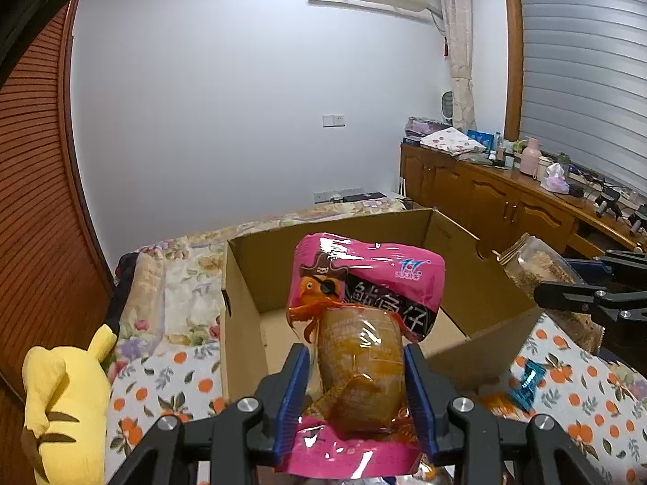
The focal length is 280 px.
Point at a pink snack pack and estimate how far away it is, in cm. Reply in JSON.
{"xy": [400, 279], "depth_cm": 12.3}
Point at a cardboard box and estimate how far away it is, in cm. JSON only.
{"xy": [486, 318], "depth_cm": 32.4}
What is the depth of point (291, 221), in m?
1.28
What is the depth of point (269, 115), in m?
1.59
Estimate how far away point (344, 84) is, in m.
1.66
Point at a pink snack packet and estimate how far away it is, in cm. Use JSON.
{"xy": [319, 454], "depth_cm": 8.5}
